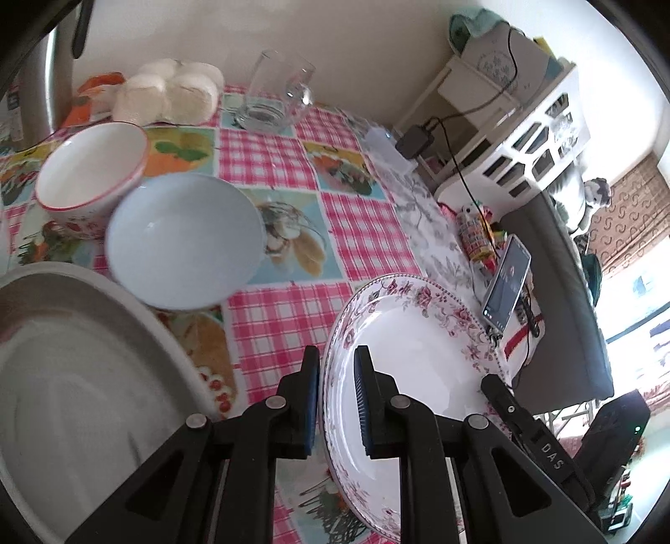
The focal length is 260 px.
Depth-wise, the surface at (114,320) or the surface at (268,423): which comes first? the surface at (268,423)
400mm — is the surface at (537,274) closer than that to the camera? no
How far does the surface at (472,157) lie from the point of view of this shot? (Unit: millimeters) roughly 437mm
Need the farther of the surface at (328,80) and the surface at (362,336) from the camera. the surface at (328,80)
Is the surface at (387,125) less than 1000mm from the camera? yes
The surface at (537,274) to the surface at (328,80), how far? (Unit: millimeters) roughly 759mm
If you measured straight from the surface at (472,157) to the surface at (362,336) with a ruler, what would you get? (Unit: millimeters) roughly 500mm
